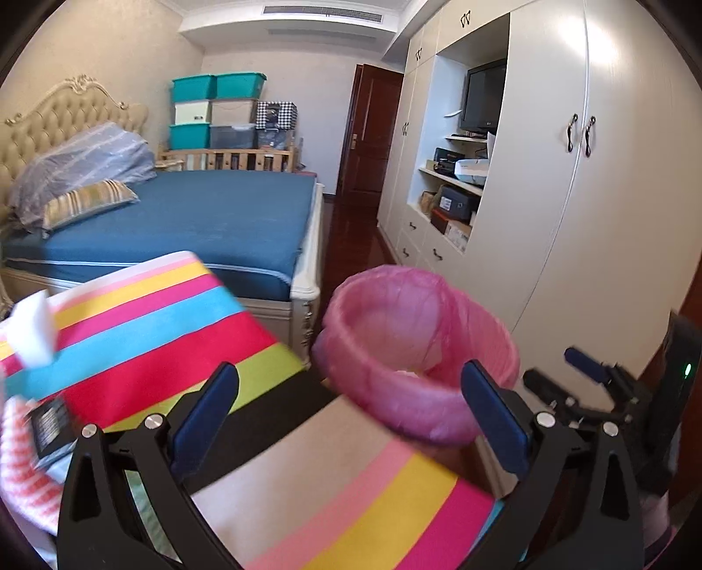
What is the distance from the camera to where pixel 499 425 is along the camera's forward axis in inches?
2.82

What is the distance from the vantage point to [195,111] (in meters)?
2.33

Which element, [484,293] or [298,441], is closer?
[298,441]

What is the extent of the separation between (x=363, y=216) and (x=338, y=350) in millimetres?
3383

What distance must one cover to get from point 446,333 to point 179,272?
1.377 feet

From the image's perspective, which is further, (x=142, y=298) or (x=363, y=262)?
(x=363, y=262)

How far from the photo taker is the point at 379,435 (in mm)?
200

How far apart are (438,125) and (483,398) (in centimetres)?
212.9

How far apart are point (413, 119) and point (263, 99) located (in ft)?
8.12

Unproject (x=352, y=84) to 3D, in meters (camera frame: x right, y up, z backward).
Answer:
(0.041, 2.874, -3.025)

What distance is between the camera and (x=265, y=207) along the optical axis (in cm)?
111.2

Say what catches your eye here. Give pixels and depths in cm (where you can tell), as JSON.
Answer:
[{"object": "pink bag", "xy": [417, 347], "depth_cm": 43.5}, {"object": "striped cloth", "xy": [145, 333], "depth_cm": 23.3}, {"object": "blue cover", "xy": [198, 219], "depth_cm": 88.5}, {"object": "dark packet", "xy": [48, 423]}]

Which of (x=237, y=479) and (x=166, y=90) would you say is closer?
(x=237, y=479)

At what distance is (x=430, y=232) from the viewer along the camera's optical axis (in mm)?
1528

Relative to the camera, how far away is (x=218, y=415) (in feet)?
0.27

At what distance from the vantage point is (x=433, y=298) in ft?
1.31

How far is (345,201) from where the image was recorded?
3759 millimetres

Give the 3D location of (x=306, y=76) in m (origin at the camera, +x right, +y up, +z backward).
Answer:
(-0.622, 3.002, -2.912)
